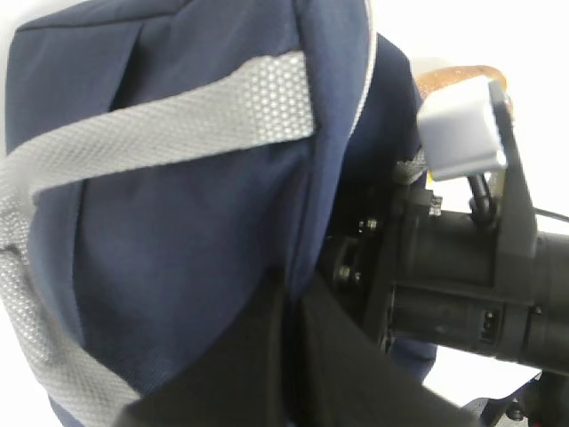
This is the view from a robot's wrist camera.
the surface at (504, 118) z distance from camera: 16.6 cm
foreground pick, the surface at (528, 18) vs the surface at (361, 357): the surface at (361, 357)
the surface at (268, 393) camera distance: 6.3 cm
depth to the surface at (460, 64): 39.5 cm
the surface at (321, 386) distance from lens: 6.6 cm
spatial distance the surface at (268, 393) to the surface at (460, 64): 39.7 cm
